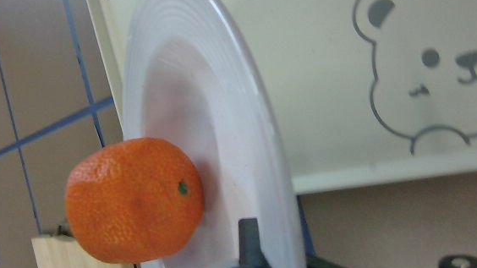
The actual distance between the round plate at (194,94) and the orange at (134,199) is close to 8 centimetres.
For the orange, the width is 8 centimetres.
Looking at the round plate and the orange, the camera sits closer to the orange.
